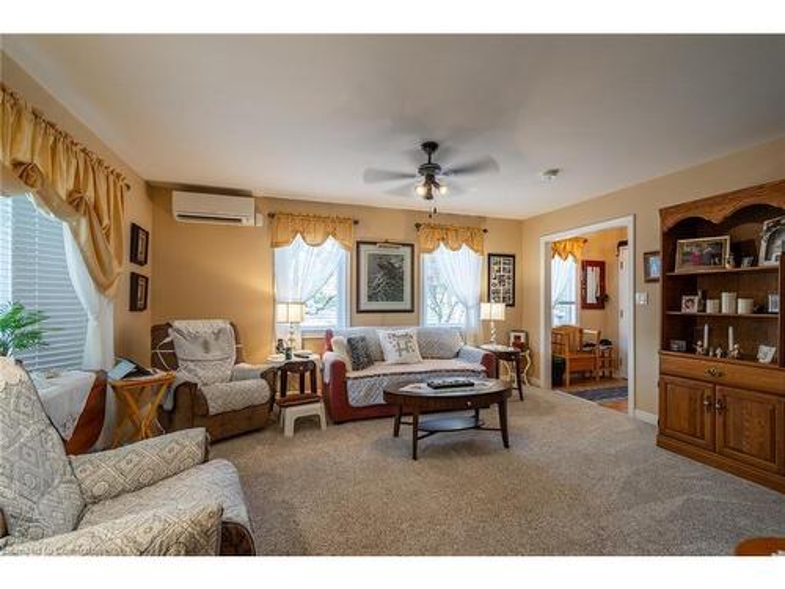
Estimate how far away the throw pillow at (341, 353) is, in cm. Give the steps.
Opposite edges: (339, 335), (348, 372)
Physical size ≈ 39.6 cm
Size in pixels = √((348 − 339)² + (372 − 335)²) = 38 px
Focal length ≈ 380 px
Depth = focal length × physical size ÷ size in pixels = 380 × 39.6 ÷ 38 = 396.0 cm
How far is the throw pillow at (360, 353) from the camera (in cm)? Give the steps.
Opposite edges: (356, 335), (363, 369)
Physical size ≈ 37.2 cm
Size in pixels = √((363 − 356)² + (369 − 335)²) = 35 px
Depth = focal length × physical size ÷ size in pixels = 380 × 37.2 ÷ 35 = 403.9 cm
